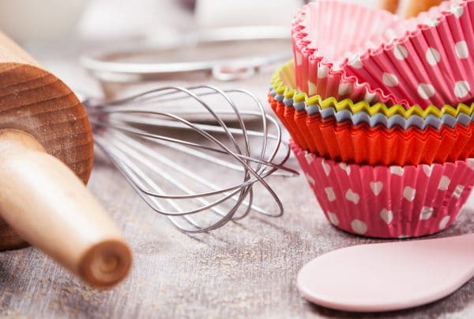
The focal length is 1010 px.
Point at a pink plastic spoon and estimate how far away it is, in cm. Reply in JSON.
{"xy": [389, 274], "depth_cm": 35.7}
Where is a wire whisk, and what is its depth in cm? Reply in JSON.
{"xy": [205, 144], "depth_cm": 50.6}
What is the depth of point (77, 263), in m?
0.315
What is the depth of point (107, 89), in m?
0.530
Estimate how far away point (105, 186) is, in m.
0.463
